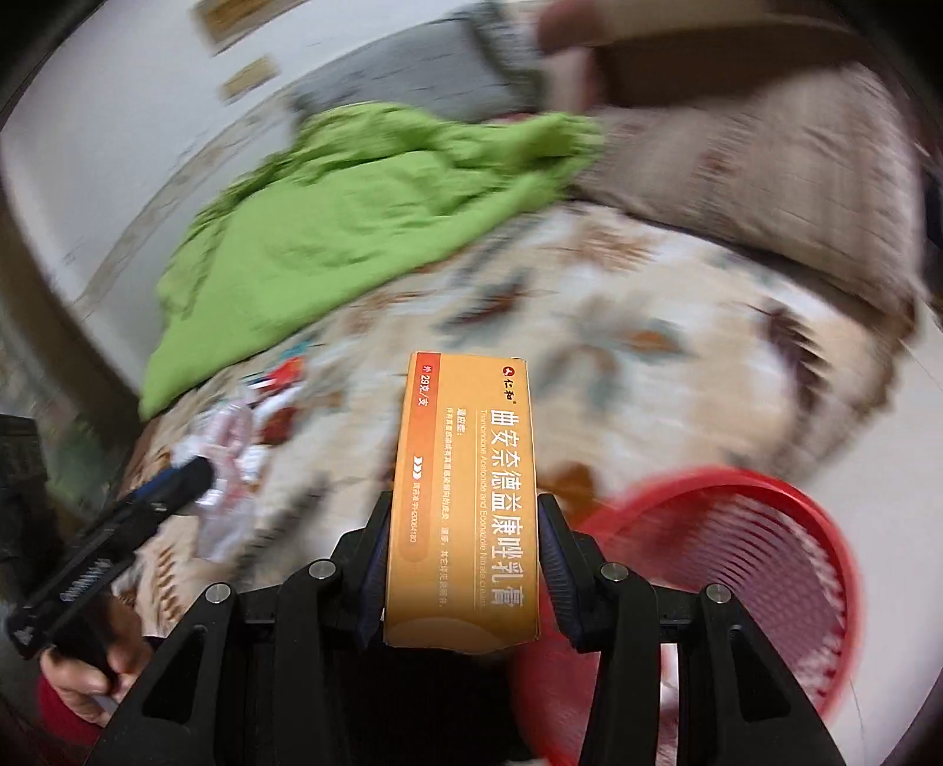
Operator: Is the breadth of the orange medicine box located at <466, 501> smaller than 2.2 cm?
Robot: No.
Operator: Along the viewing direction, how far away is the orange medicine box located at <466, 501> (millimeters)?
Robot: 106 mm.
